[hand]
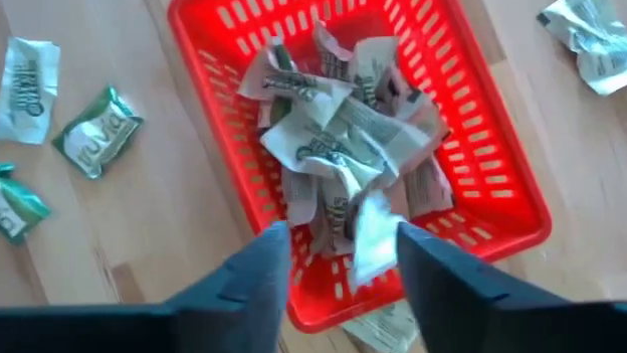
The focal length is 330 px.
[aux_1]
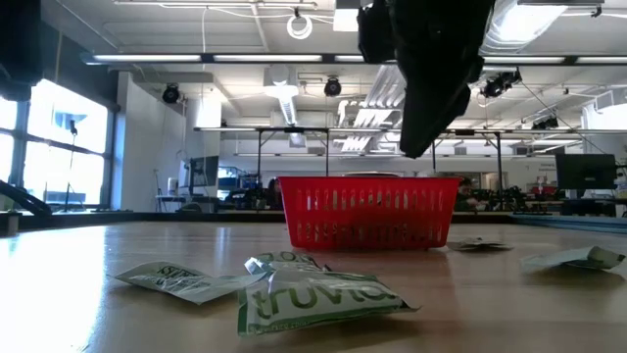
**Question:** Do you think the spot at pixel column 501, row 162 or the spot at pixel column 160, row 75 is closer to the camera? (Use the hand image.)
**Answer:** The spot at pixel column 501, row 162

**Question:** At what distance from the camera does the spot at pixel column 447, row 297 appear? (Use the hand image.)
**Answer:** 0.073 m

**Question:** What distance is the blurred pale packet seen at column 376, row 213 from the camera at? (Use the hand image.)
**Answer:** 0.155 m

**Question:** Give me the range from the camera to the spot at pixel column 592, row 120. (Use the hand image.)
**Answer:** 0.185 m

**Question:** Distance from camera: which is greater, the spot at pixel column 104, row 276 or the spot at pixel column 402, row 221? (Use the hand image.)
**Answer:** The spot at pixel column 104, row 276

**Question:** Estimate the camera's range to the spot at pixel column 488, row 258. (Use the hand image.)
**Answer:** 0.130 m

